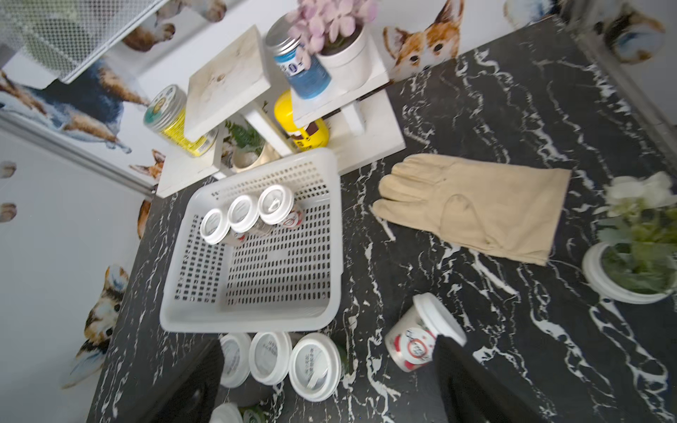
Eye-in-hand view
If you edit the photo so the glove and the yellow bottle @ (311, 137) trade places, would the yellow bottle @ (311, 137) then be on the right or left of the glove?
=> right
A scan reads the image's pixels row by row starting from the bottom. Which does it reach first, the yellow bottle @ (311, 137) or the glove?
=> the glove
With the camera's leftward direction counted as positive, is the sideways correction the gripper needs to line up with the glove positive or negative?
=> negative
